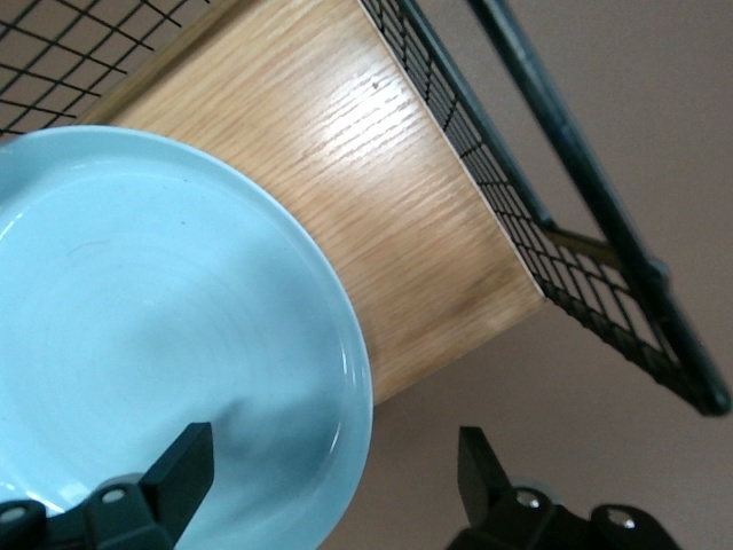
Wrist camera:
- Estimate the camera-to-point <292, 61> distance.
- 6.0 inches
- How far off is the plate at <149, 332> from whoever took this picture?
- 6.8 inches
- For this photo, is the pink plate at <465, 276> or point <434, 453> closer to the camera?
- I don't see the pink plate anywhere in the frame.
